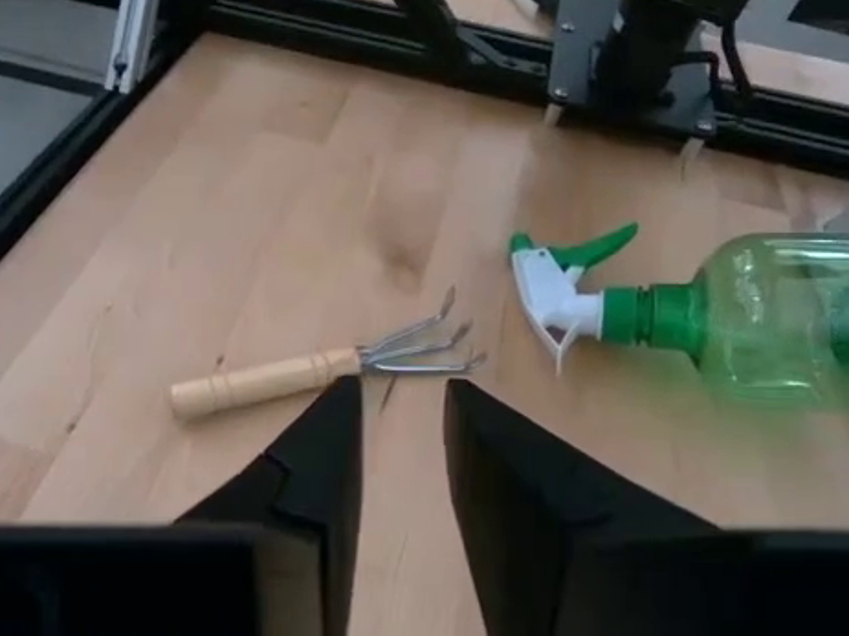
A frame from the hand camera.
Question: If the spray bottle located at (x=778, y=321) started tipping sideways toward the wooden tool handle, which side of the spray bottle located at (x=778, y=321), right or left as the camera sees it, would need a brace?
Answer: left

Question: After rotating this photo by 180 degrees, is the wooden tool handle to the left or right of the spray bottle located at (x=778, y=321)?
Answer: right

